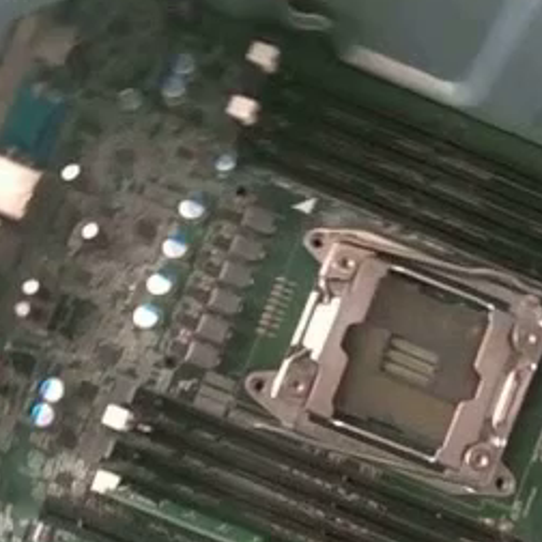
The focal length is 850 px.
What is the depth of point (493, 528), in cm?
30.2
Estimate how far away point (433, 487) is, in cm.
30.3
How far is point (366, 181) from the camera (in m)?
0.307
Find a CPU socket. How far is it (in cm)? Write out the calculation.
Location: (409, 364)
Opposite edges: (301, 316), (522, 400)
Span in the image = sqrt((522 - 301)**2 + (400 - 316)**2) = 236 px
Physical span ~ 8.4 cm
Distance = focal length * physical span / span in the image = 850 * 8.4 / 236 = 30.3 cm
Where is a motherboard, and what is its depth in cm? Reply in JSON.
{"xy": [351, 375], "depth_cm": 30.2}
